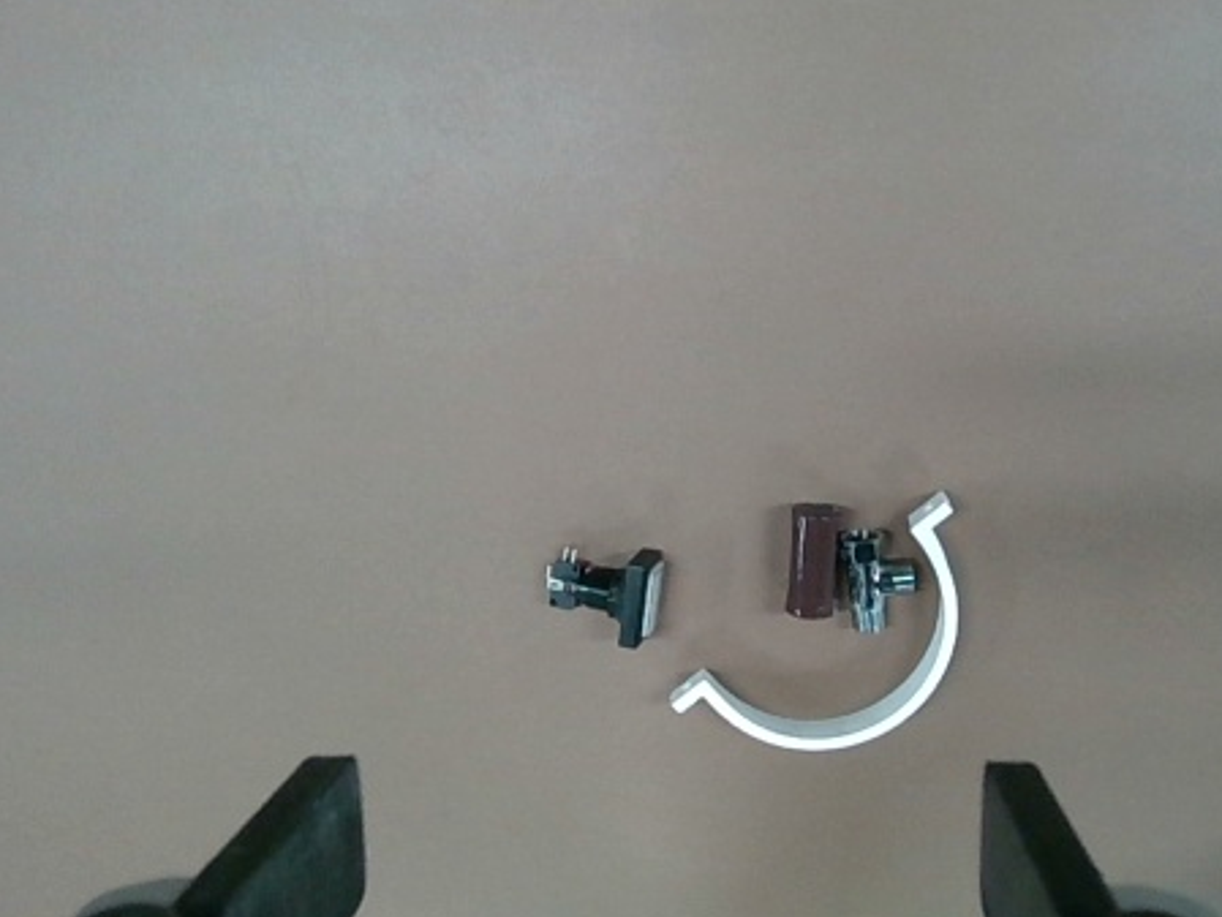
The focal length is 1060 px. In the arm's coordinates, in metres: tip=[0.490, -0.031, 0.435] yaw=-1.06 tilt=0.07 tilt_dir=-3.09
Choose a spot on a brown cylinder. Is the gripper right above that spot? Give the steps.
Brown cylinder: at (817, 521)
Going straight down, the gripper lands at: (743, 416)
Error right in the image ≈ 0.042 m
Error up in the image ≈ -0.057 m
Image right, in the arm's axes = (cos(yaw), sin(yaw)) = (cos(-1.06), sin(-1.06)) = (0.489, -0.872)
Image up, in the arm's axes = (-sin(yaw), cos(yaw)) = (0.872, 0.489)
Move = error right × image right + error up × image up = 0.042 × (0.489, -0.872) + (-0.057) × (0.872, 0.489) = (-0.029, -0.064) m
Target = tip + move = (0.490, -0.031) + (-0.029, -0.064) = (0.461, -0.095) m
Distance to move = √((-0.029)² + (-0.064)²) = 0.070 m
Lined up (within 0.02 m)? 0.070 ≥ 0.02, so no
